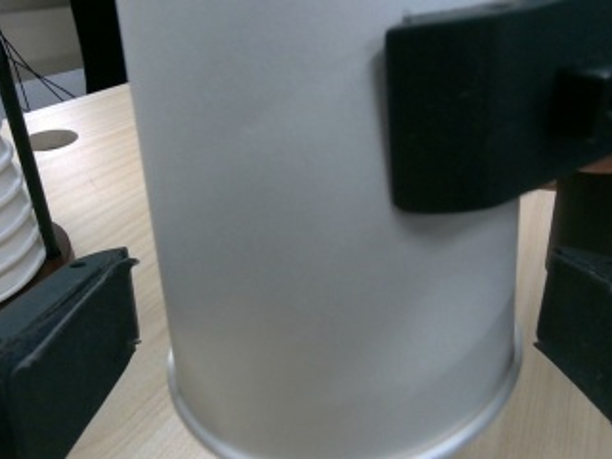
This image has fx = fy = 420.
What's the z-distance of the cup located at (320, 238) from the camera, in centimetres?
That's 5.7 cm.
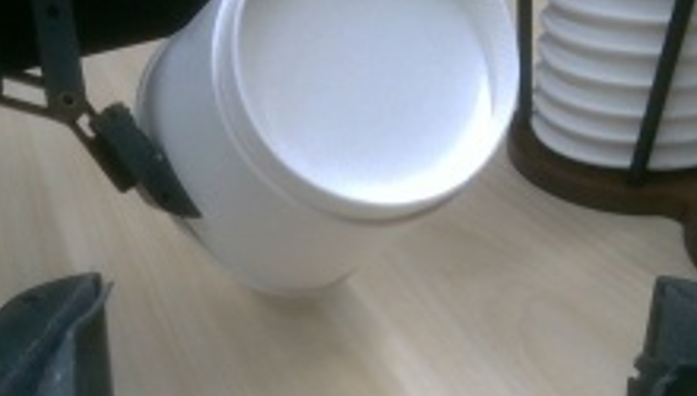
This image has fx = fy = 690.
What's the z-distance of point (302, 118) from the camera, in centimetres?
That's 12.9 cm.
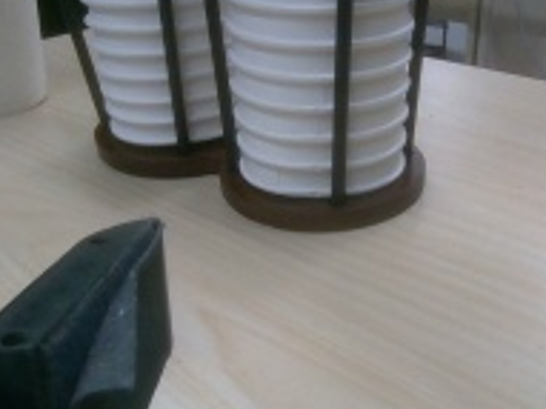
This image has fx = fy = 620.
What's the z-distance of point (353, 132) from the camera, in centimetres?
That's 27.3 cm.
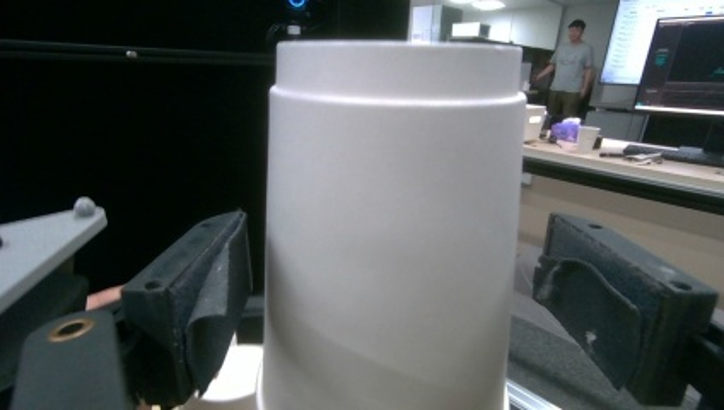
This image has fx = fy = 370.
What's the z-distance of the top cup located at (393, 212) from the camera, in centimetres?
That's 6.5 cm.
